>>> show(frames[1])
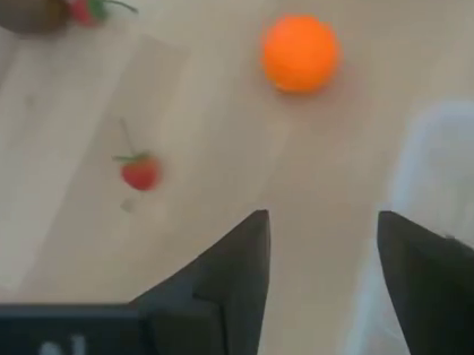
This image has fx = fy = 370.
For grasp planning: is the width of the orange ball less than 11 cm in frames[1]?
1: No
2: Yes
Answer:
2: Yes
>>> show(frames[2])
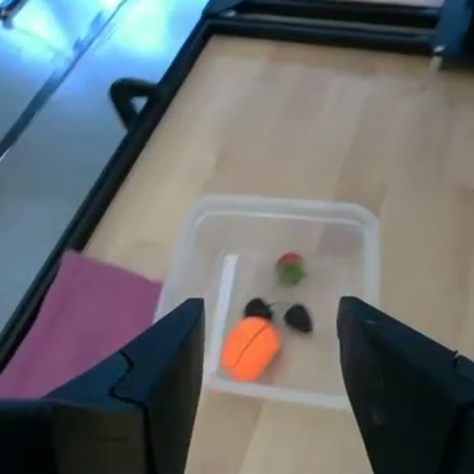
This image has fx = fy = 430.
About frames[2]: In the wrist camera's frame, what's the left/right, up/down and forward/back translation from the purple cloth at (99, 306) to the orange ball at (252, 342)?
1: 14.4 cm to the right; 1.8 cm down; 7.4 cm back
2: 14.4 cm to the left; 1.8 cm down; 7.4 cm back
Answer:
1: 14.4 cm to the right; 1.8 cm down; 7.4 cm back
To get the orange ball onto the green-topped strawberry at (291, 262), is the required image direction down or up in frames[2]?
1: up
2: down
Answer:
1: up
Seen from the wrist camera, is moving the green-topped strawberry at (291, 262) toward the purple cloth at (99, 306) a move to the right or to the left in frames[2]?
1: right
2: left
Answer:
2: left
